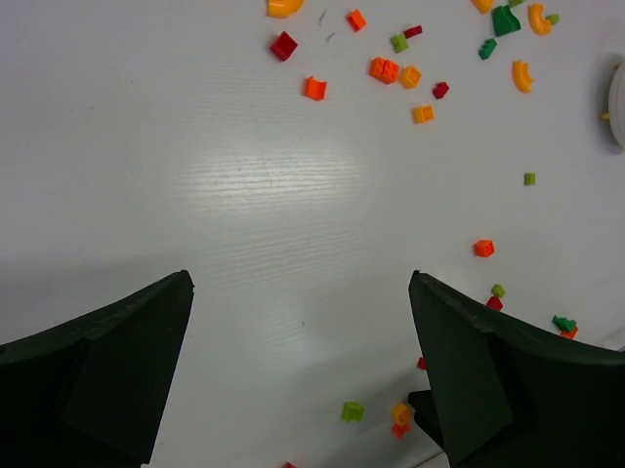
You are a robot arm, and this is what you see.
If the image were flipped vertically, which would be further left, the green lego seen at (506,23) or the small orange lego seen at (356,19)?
the small orange lego
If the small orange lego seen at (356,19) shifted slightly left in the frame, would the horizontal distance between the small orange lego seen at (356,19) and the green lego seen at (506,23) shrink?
no
